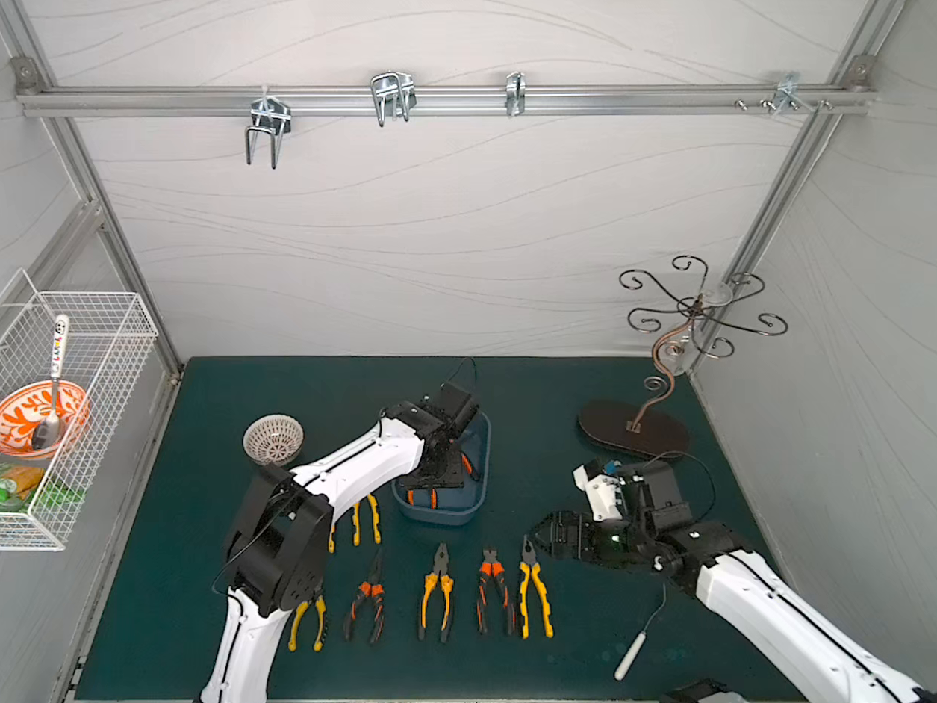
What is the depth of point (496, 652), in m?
0.84
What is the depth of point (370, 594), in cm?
88.7
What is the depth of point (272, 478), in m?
0.56
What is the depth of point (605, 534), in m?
0.73
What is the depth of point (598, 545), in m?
0.73
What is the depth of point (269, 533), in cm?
56.6
